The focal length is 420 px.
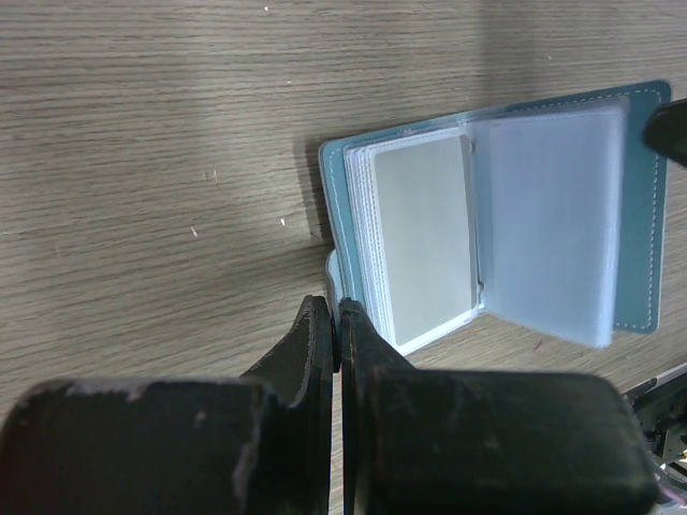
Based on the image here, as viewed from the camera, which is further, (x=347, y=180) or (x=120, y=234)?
(x=347, y=180)

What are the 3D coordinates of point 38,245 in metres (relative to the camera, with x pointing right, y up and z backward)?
(-0.101, 0.005, -0.138)

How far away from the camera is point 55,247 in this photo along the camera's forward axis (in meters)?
0.14

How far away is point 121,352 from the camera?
15.6 cm

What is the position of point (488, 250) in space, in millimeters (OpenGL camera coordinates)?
(69, 4, -201)

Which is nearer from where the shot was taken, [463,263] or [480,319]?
[463,263]

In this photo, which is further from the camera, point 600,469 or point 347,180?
point 347,180

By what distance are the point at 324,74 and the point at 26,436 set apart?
0.16 meters

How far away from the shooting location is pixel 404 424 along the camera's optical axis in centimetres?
3.2

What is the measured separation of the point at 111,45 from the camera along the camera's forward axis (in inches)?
5.28

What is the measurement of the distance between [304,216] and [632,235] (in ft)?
0.44

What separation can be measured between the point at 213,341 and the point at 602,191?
162 mm

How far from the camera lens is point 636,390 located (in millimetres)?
321

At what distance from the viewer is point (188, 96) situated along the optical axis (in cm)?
14.7

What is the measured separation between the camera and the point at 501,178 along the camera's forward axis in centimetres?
18.5

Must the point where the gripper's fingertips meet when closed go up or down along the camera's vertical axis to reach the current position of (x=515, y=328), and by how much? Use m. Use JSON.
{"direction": "down", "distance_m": 0.022}

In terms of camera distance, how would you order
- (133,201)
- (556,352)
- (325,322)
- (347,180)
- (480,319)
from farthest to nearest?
(556,352) → (480,319) → (347,180) → (133,201) → (325,322)

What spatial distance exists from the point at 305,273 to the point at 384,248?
3.5cm

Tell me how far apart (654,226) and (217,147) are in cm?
17.1

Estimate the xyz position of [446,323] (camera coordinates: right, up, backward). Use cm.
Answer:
(4.9, -3.1, -20.6)

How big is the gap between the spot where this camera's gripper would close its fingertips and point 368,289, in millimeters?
34

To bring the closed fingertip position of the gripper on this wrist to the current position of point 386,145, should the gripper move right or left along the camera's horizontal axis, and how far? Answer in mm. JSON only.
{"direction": "right", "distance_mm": 20}

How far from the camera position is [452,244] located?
19.7 cm

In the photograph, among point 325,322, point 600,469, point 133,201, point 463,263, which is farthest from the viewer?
point 463,263

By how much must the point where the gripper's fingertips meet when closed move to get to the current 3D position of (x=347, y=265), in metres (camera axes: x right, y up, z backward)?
(0.004, 0.016, -0.024)

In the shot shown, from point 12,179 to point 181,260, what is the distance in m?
0.06

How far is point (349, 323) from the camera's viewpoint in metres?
0.12
